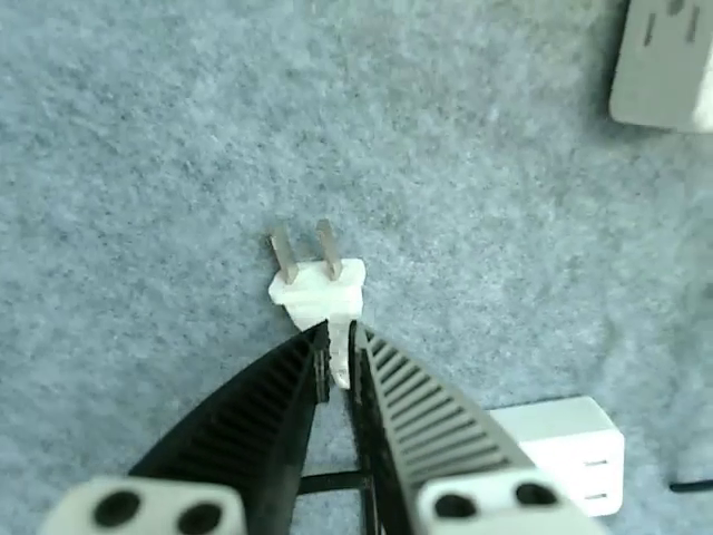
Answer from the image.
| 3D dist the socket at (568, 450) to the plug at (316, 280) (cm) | 8.8 |
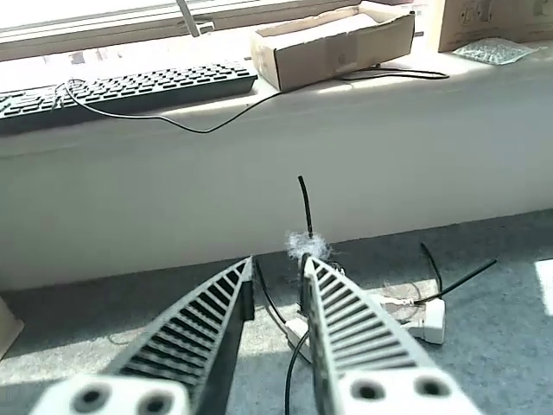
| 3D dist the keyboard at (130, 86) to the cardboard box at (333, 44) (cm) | 25.6 |
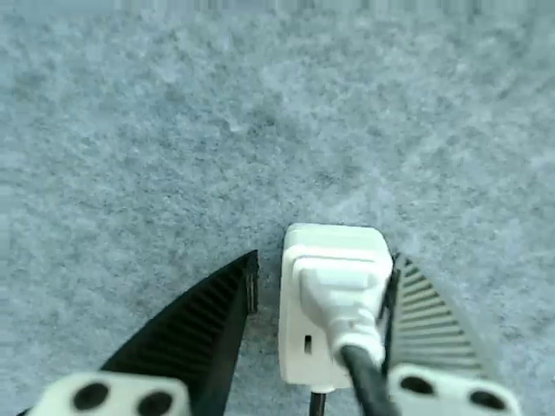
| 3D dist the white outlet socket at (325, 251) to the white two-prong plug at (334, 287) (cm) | 0.9 |
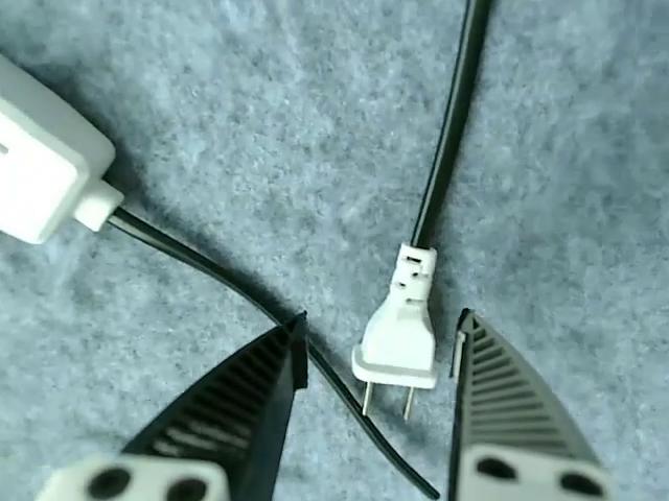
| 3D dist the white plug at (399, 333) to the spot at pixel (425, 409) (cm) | 3.8 |
